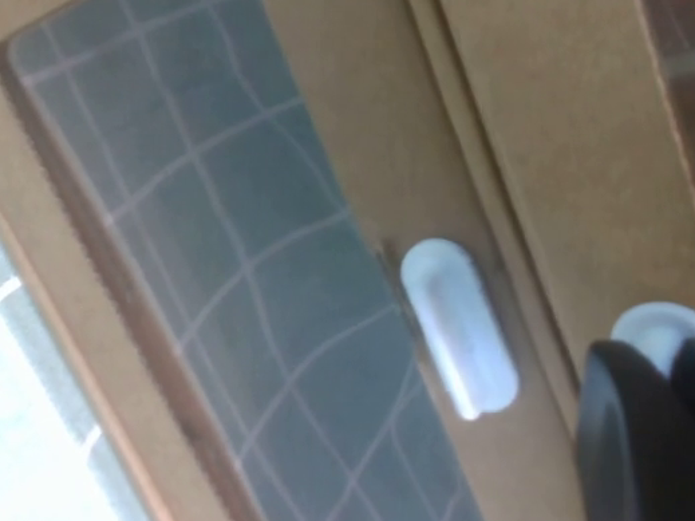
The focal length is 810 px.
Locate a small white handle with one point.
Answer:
(656, 320)

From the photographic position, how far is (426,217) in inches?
6.31

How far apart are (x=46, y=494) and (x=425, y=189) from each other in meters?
0.137

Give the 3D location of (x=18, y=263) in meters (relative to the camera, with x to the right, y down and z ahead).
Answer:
(-0.089, 0.001, 0.220)

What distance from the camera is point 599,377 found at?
0.110 meters

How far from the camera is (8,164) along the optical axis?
20.7cm

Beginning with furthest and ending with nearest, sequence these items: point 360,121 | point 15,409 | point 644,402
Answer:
point 15,409
point 360,121
point 644,402

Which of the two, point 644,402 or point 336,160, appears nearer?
point 644,402

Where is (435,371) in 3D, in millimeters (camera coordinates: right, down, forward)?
(19, 24, 175)

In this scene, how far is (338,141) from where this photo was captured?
6.37 inches

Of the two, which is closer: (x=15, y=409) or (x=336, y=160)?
(x=336, y=160)

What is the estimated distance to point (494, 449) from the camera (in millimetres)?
175

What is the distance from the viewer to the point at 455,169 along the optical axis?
15.2 centimetres

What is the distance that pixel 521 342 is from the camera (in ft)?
0.530

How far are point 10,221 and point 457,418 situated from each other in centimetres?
12.7

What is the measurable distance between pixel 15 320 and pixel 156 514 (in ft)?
0.233

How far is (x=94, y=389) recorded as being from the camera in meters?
0.231
